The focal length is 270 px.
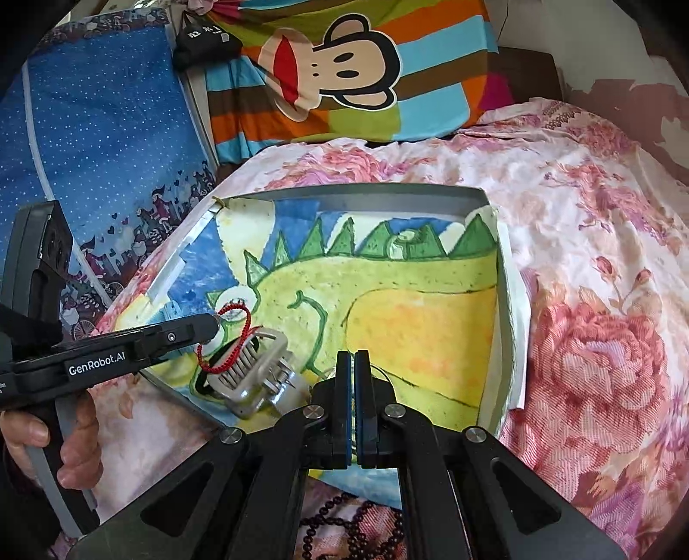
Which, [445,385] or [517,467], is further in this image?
[445,385]

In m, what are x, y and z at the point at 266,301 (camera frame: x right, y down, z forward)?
(-0.074, 0.010, 0.240)

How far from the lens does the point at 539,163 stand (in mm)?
442

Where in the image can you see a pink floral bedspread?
[594,328]

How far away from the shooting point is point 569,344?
13.4 centimetres

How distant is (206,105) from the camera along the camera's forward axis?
0.986 m

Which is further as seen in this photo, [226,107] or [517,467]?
[226,107]

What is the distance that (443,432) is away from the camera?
7.1cm

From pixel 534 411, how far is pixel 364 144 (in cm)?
75.0

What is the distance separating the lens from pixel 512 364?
0.123 metres

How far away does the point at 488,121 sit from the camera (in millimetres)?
819

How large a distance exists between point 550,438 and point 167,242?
0.561 metres

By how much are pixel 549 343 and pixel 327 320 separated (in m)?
0.173

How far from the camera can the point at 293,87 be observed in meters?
0.966

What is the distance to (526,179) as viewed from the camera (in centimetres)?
38.3

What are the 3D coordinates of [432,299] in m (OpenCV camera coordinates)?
(0.067, 0.007, 0.197)

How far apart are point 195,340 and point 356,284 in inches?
5.44

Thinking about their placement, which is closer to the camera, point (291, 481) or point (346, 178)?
point (291, 481)
